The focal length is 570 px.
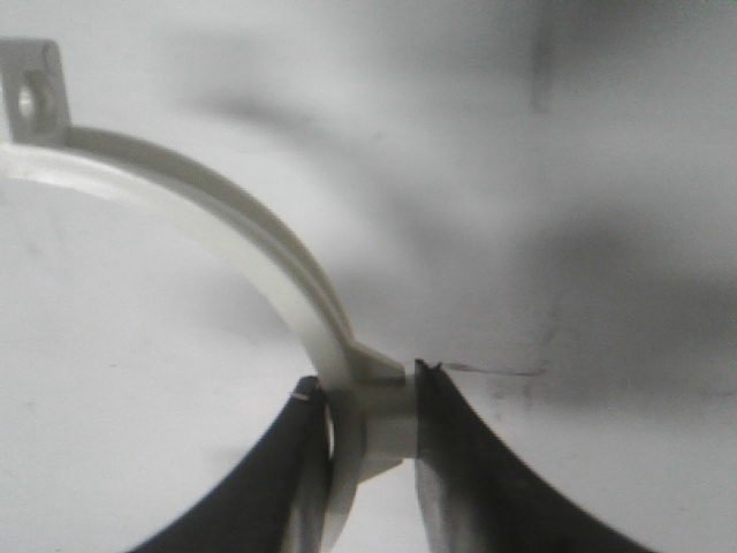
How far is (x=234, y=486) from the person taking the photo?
0.247 ft

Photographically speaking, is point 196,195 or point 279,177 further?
point 279,177

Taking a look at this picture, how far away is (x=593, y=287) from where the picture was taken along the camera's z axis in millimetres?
162

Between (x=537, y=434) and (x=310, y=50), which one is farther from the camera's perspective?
(x=537, y=434)

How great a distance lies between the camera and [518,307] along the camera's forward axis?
166mm

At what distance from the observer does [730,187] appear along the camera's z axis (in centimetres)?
14.9

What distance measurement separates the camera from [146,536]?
0.698 ft

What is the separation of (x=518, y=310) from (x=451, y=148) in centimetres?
5.2

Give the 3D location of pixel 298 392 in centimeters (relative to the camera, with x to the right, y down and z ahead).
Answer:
(-1.2, 2.3, 10.3)

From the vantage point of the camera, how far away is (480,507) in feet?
0.226

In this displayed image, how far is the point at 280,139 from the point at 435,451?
9.7cm

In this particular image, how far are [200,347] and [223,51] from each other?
0.090m

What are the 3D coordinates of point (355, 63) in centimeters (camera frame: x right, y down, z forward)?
(-0.2, -5.1, 14.6)

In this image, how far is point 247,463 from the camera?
81 mm

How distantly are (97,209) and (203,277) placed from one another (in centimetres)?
3.6

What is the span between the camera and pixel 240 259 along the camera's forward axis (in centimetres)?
10.4

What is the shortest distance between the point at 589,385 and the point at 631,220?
0.052 m

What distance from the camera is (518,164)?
15.1 cm

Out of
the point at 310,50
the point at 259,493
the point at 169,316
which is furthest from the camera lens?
the point at 169,316

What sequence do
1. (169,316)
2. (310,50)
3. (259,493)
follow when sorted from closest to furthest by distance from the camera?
(259,493)
(310,50)
(169,316)

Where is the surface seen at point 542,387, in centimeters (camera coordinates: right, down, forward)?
(5.5, 3.8, 17.5)

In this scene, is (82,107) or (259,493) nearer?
(259,493)
